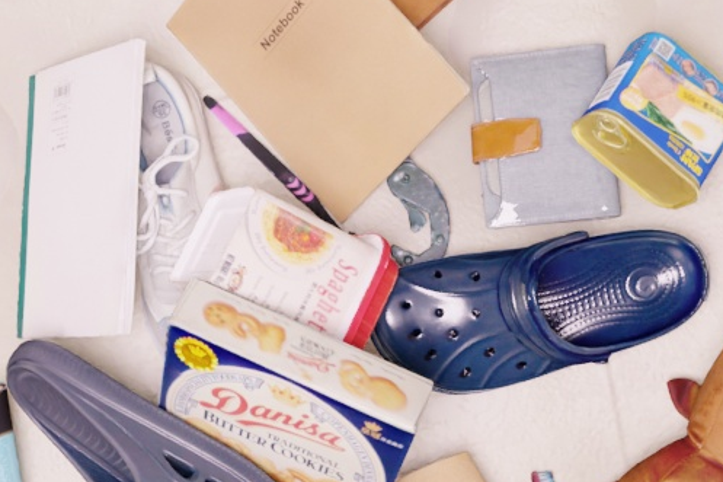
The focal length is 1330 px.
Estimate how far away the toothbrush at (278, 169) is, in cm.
101.8
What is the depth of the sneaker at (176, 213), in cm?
99.3
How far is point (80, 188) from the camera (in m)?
0.984
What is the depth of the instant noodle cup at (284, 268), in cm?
95.4
